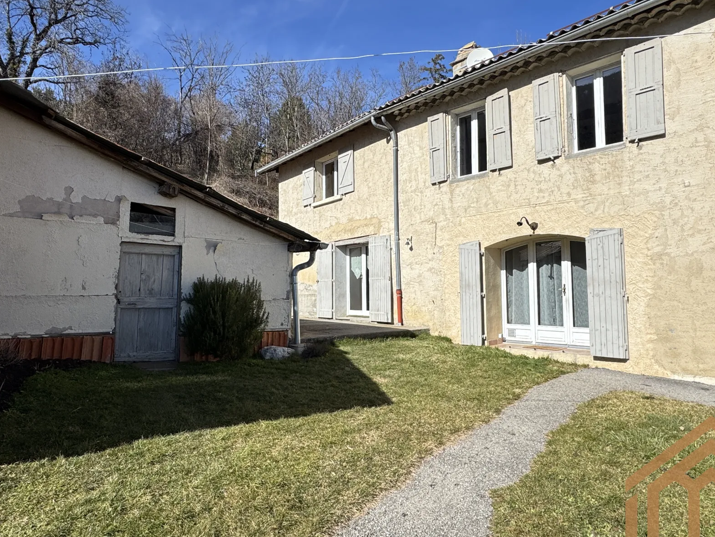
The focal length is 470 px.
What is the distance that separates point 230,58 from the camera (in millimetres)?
20783

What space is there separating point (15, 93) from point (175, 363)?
4013mm

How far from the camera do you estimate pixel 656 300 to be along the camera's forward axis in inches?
265

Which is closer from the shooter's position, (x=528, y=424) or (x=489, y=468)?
(x=489, y=468)

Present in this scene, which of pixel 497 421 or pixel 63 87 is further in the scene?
pixel 63 87

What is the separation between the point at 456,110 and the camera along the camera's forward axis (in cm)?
940

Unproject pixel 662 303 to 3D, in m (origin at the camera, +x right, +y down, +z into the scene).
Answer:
(4.14, 0.47, 6.67)

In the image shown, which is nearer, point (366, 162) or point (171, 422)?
point (171, 422)

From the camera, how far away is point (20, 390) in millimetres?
4623

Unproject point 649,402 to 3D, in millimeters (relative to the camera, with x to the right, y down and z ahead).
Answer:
(3104, 1431, 5224)

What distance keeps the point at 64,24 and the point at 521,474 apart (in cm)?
2110

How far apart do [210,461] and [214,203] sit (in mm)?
4660

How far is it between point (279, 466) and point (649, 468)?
2.59 meters

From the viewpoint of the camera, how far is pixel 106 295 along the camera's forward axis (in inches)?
250

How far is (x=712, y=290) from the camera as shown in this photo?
246 inches

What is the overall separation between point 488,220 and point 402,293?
2.57m

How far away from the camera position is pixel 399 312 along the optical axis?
33.5ft

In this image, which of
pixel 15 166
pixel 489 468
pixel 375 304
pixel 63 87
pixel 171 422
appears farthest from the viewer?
pixel 63 87

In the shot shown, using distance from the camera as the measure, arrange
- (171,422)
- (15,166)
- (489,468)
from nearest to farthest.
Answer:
(489,468), (171,422), (15,166)

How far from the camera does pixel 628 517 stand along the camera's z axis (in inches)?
108

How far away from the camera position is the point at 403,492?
10.1ft

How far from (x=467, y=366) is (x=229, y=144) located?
18.9 meters

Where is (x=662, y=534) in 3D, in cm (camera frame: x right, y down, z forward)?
(160, 139, 258)
